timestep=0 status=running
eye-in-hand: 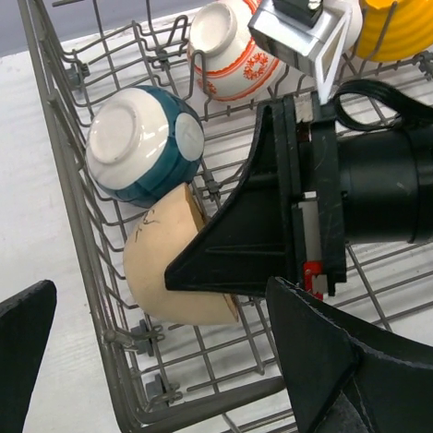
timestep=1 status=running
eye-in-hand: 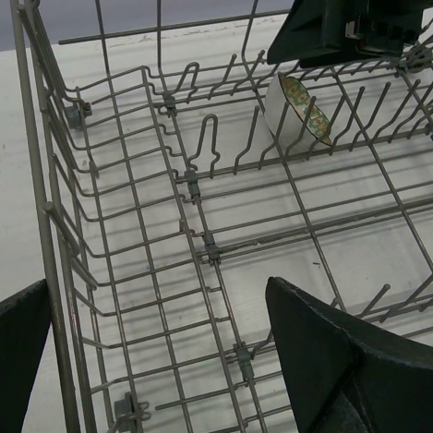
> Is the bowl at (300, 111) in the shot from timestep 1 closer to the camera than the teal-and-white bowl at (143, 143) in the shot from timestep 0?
Nope.
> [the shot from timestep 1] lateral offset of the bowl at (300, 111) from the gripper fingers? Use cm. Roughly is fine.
14 centimetres to the right.
